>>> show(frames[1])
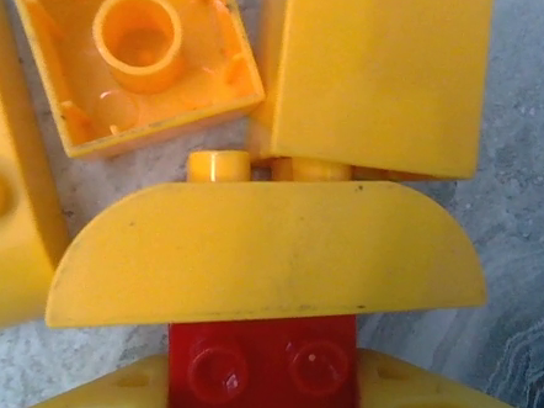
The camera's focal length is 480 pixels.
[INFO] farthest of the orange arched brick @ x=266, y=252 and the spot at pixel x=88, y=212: The spot at pixel x=88, y=212
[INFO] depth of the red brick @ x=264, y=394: 7.4 cm
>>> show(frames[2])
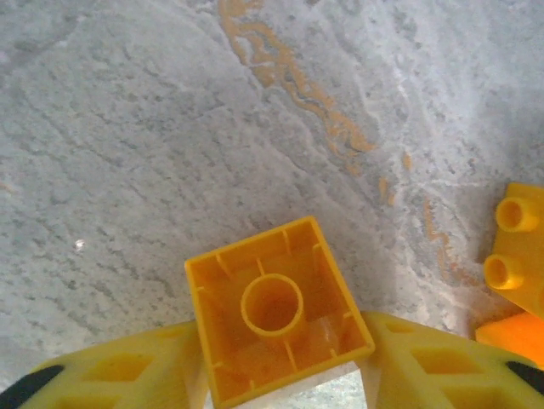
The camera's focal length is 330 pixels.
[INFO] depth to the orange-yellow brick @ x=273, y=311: 8.5 cm
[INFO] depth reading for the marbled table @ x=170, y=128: 7.7 cm
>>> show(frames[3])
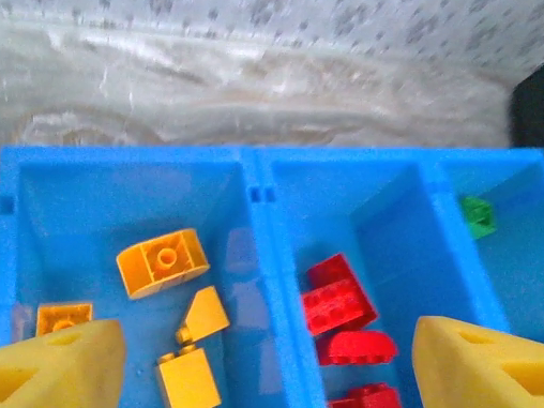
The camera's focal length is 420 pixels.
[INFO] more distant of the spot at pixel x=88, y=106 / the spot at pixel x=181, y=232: The spot at pixel x=88, y=106
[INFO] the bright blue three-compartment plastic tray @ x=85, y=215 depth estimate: 30.5 cm
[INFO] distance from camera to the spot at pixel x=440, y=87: 58.6 cm
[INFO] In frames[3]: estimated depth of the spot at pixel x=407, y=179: 35.4 cm
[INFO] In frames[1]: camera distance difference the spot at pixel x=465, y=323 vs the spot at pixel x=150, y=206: 4.6 cm
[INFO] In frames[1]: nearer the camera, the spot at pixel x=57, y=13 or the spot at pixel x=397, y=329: The spot at pixel x=57, y=13
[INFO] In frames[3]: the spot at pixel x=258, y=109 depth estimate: 45.1 cm
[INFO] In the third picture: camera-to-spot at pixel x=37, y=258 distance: 28.5 cm
